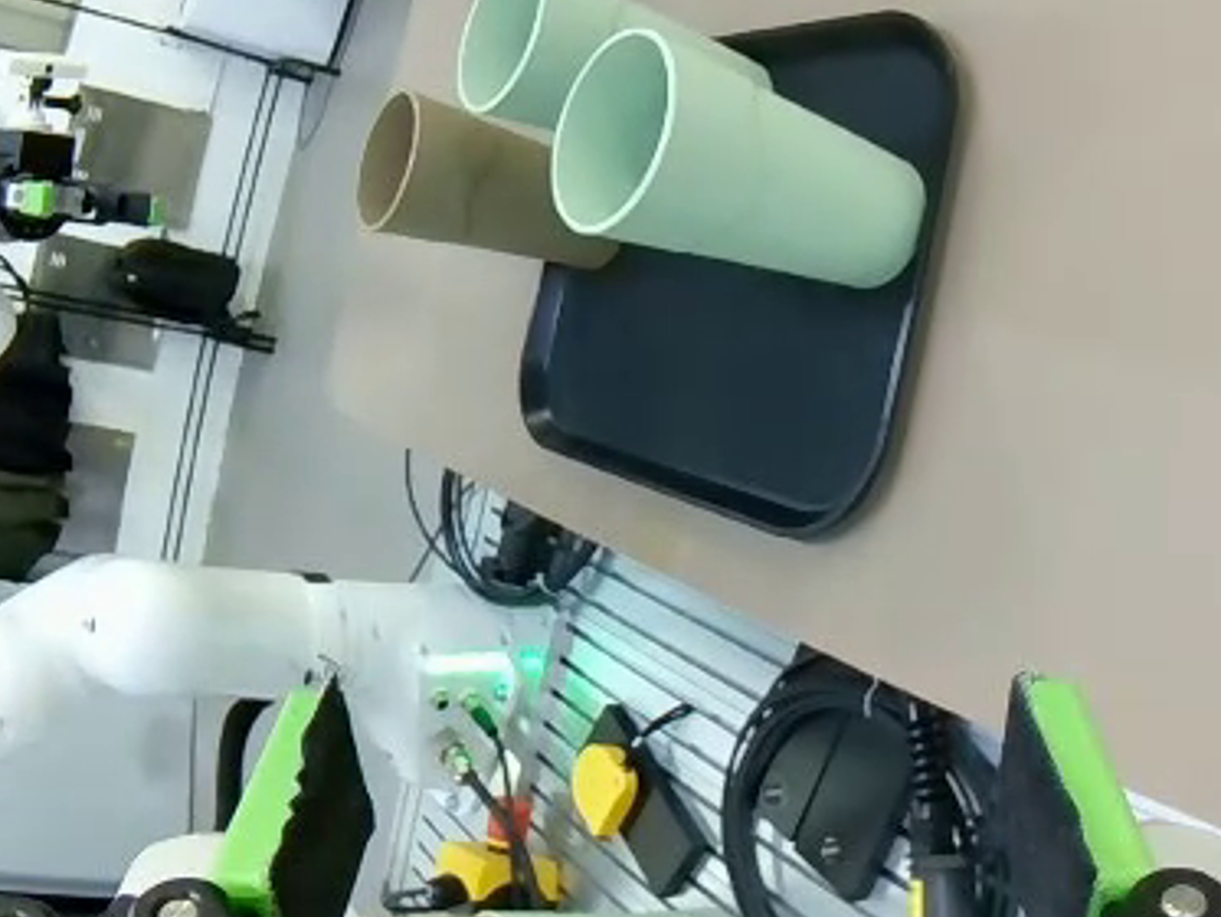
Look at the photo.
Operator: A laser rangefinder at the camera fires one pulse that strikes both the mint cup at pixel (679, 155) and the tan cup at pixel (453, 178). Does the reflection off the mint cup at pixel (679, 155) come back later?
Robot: no
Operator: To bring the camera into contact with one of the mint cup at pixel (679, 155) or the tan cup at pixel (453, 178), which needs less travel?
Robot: the mint cup
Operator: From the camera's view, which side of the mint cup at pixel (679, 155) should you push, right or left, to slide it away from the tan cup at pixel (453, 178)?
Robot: left
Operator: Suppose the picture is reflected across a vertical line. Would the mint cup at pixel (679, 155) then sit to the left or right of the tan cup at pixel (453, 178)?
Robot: left
